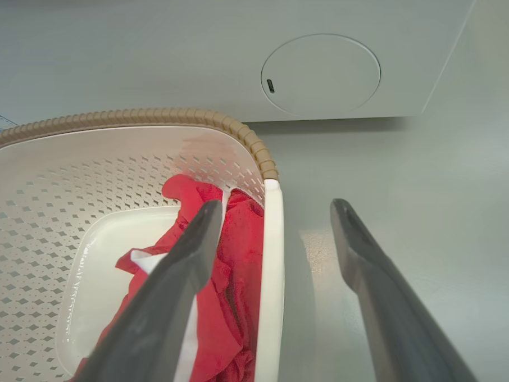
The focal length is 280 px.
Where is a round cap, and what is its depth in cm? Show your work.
Pixel: (319, 74)
Edges: (260, 77), (381, 73)
Apparent size = √((381 - 260)² + (77 - 73)²) = 121 px
Physical size ≈ 10.9 cm
Depth = focal length · physical size / apparent size = 280 · 10.9 / 121 = 25.2 cm
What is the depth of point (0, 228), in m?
0.26
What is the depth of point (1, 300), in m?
0.25
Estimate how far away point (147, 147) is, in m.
0.23
